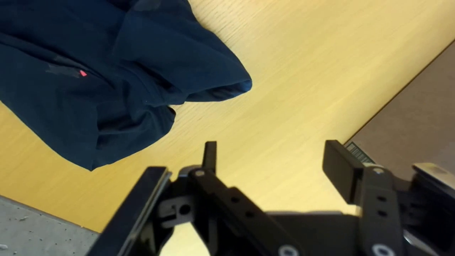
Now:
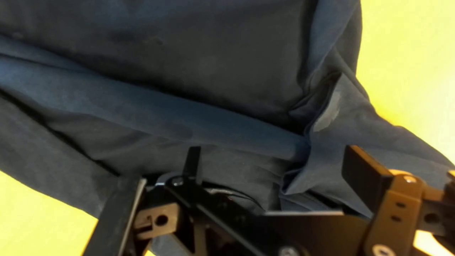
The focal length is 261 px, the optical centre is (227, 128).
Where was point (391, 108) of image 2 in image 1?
[218, 22]
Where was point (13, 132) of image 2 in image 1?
out of view
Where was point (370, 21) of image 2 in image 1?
out of view
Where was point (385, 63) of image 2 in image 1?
out of view
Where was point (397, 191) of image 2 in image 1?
on the gripper
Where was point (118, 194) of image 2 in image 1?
on the gripper
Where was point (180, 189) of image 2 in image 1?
on the gripper
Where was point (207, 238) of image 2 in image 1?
on the gripper
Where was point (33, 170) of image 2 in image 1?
out of view
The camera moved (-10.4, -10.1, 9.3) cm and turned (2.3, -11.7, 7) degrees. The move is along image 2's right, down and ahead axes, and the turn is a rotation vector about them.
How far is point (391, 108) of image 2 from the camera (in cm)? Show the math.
Same point in image 1: (218, 22)
Lens distortion: small
Without the rotation = (218, 22) rotated by (-2.3, 11.7, -7) degrees = (259, 32)
Shift in x = 259 - 391 = -132 px
Pixels from centre = 259 - 227 = 32 px
Depth = (focal length · move right - pixels from centre · move ahead) / shift = (261 · (-10.4) - 32 · 9.3) / (-132) = (-2714.4 - 297.6) / (-132) = -3012 / (-132) = 22.8 cm
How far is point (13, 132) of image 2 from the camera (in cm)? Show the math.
Same point in image 1: out of view, so can't triangulate
Depth ≈ 18.5 cm
